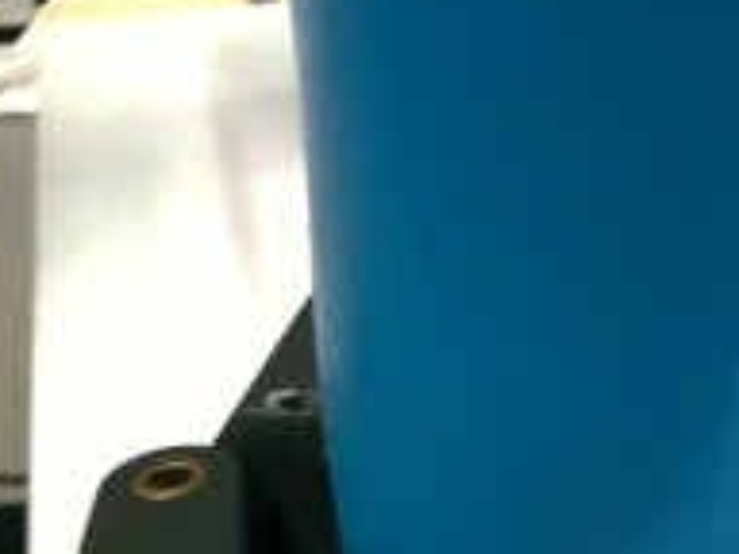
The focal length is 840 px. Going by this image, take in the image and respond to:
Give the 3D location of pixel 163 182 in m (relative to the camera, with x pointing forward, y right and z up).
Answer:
(0.422, -0.096, 0.045)

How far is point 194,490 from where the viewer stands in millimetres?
76

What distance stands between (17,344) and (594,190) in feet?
4.43

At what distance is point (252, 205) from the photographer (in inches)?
16.04

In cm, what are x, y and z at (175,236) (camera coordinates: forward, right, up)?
(38.8, -8.3, 1.8)

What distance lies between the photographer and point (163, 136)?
1.492 ft

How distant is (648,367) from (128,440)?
0.907ft

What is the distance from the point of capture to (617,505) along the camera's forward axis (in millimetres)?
53

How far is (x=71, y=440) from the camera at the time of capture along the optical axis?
302 millimetres

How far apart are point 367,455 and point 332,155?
0.077ft

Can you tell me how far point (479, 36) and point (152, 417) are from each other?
283 millimetres

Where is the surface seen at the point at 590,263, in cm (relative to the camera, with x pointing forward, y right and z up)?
(4.6, 1.3, 0.1)

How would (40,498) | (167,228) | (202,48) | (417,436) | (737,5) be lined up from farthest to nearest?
(202,48), (167,228), (40,498), (417,436), (737,5)

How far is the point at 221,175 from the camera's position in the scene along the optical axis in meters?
0.43

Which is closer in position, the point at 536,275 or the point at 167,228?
the point at 536,275

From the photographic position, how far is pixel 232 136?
1.498 ft

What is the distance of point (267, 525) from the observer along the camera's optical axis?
82 mm

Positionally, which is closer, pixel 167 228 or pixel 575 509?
pixel 575 509

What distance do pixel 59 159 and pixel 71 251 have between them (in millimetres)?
76

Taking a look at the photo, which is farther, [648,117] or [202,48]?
[202,48]

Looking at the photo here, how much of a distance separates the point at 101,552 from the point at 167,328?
0.922ft

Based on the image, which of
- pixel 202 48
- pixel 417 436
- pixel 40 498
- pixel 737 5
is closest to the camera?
pixel 737 5

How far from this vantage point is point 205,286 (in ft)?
1.19
